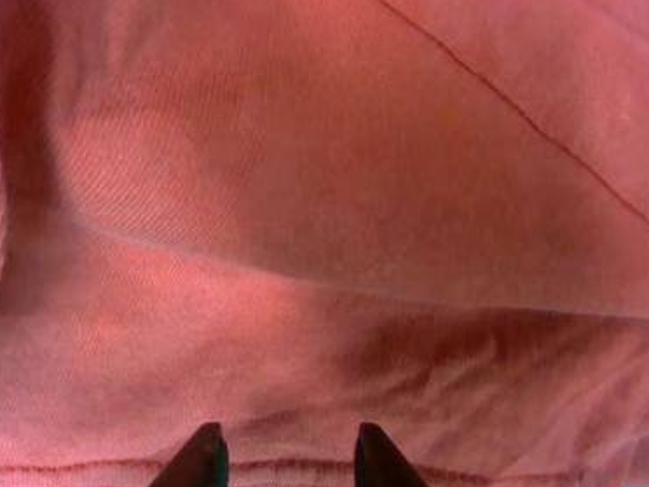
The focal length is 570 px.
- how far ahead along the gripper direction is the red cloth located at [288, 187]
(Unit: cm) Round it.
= 3
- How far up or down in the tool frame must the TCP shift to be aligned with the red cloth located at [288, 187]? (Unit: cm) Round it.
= up 4
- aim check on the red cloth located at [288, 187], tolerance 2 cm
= No.
